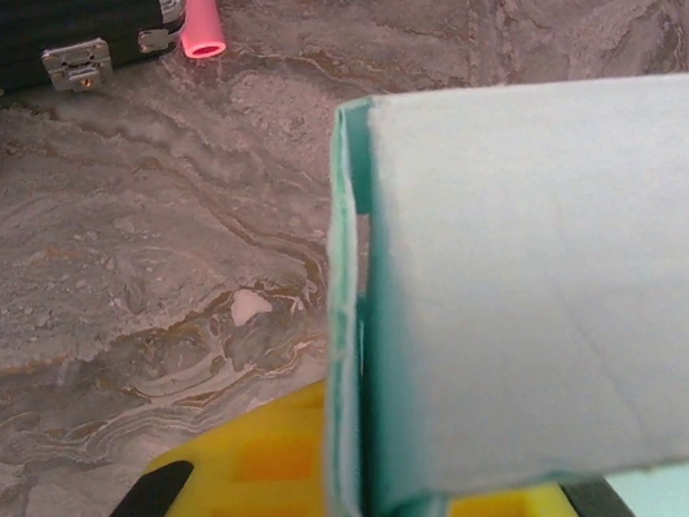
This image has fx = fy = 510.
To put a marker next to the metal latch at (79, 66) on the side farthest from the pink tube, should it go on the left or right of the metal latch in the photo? left
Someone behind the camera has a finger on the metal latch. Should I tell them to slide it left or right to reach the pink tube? right
